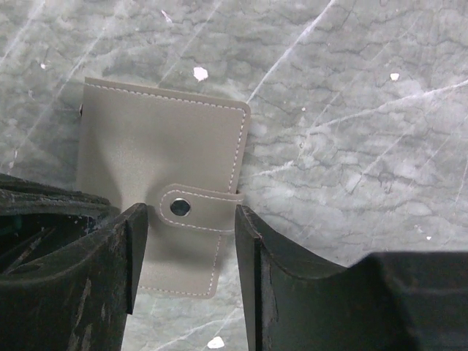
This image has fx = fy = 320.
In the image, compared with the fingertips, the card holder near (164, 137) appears higher.
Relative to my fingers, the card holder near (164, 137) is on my left.
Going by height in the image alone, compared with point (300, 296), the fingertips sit higher.
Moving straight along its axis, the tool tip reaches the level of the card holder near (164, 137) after 1.1in.
